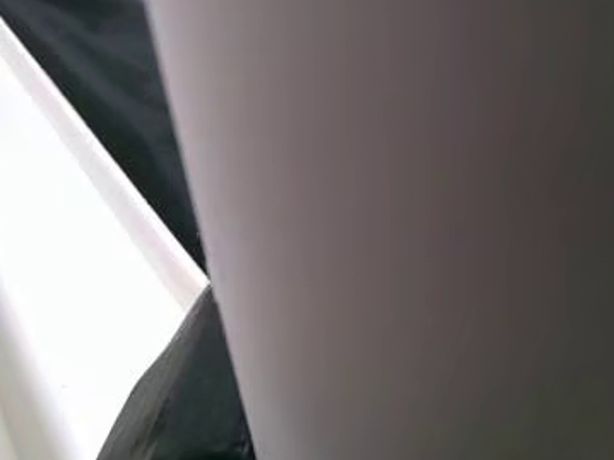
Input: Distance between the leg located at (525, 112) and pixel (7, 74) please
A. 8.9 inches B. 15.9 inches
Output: B
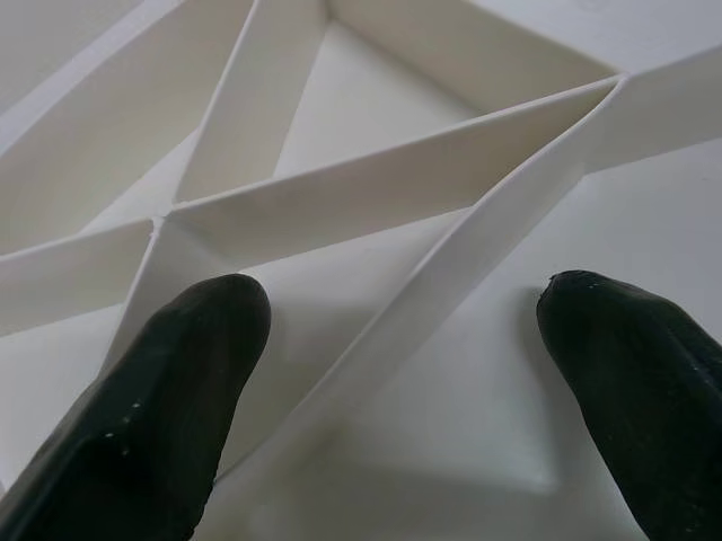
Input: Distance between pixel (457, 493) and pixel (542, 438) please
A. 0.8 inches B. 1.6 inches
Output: A
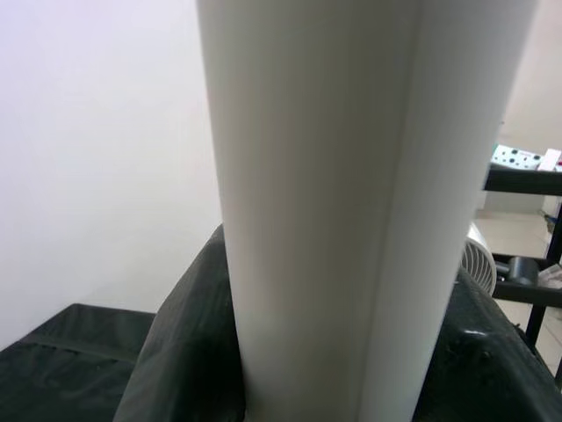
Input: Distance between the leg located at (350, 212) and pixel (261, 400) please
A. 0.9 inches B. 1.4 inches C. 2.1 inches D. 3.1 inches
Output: B
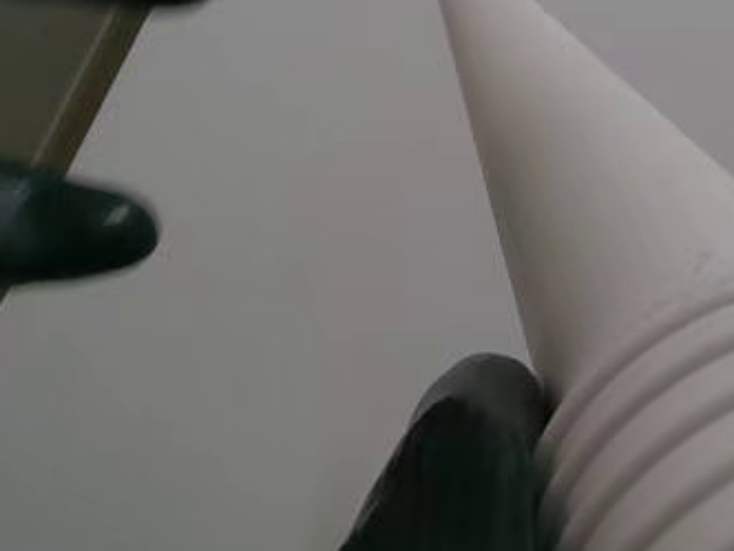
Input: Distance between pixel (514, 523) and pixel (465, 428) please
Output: 0.4 inches.
